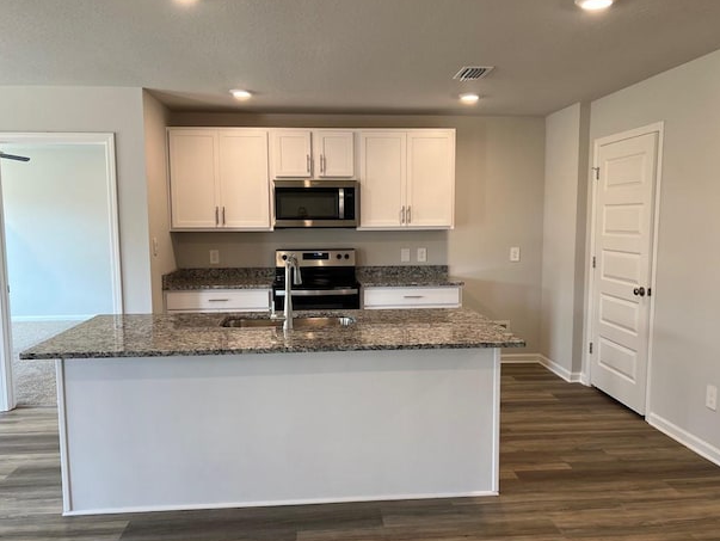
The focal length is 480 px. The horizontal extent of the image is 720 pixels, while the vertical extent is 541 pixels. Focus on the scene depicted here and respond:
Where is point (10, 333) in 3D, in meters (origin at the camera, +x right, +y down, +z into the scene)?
(-2.68, 0.48, 3.67)

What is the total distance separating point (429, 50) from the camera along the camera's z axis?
2.71 metres

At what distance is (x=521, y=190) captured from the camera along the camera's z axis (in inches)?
183

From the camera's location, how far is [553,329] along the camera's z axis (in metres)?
4.52

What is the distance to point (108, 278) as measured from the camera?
696cm

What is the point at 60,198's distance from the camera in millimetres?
6768

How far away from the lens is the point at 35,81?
3.30 m

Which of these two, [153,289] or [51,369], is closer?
[153,289]

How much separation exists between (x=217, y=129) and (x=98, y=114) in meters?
0.93

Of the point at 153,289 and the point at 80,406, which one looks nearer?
the point at 80,406

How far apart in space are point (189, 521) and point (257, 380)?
728 mm

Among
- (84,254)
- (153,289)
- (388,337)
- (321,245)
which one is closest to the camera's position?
(388,337)

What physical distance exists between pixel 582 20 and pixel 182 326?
98.5 inches

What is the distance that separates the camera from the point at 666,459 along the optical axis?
284cm

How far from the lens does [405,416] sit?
2352 millimetres

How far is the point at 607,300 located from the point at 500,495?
205 centimetres

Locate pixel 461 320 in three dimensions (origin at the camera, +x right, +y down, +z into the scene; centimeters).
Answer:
(55, 27, 258)

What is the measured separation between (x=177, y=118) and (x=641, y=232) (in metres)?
3.91

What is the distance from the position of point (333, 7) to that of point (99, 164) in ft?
19.3

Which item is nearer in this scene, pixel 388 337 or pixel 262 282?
pixel 388 337

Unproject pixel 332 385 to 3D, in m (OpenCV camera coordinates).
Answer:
(-0.13, 0.56, 2.31)

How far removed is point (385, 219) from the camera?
14.1 feet

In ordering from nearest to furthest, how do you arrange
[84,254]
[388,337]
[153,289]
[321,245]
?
[388,337] → [153,289] → [321,245] → [84,254]
